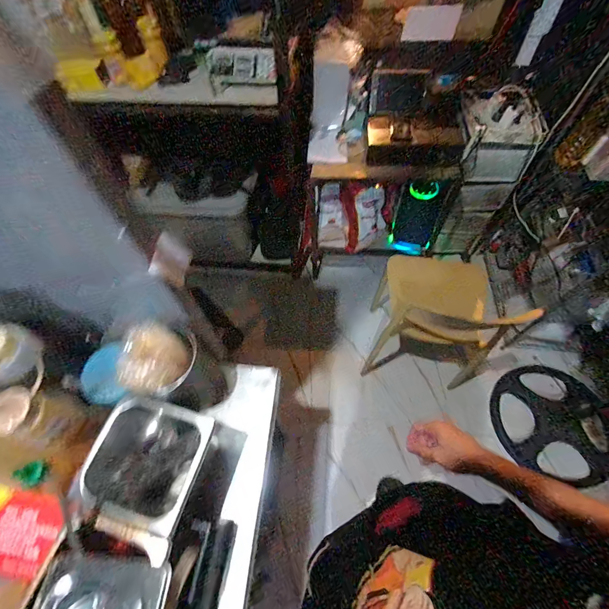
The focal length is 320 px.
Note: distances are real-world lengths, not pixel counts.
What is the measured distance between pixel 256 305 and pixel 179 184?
623mm

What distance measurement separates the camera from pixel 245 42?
3.793ft

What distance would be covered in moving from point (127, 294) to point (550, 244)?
1.568 m

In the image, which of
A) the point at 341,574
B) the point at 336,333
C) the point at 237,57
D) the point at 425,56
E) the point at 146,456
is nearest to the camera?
the point at 341,574

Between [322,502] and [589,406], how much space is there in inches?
47.31

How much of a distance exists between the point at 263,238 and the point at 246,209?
15.4cm

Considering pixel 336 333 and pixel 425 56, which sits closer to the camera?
pixel 425 56

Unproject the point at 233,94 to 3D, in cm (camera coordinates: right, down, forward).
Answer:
(-26.2, -76.8, 115.6)

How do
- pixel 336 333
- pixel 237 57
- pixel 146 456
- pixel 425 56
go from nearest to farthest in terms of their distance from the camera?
pixel 146 456
pixel 237 57
pixel 425 56
pixel 336 333

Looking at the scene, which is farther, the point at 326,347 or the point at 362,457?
the point at 326,347

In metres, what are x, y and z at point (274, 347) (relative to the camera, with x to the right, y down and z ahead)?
(-0.145, 0.204, 1.507)

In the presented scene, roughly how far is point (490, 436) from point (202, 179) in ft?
5.488

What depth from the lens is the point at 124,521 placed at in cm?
45.0

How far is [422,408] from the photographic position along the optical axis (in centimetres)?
146.4

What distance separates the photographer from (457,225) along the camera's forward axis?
5.408ft

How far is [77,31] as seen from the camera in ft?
3.394

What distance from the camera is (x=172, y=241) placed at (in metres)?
1.393

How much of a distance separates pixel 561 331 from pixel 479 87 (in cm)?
107.7

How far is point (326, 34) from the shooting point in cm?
115.7

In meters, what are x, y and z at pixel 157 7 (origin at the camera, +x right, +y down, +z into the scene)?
(-0.519, -1.047, 1.112)

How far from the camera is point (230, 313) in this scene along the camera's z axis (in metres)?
1.472

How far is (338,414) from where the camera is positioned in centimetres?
145.9

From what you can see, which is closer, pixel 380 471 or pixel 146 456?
pixel 146 456
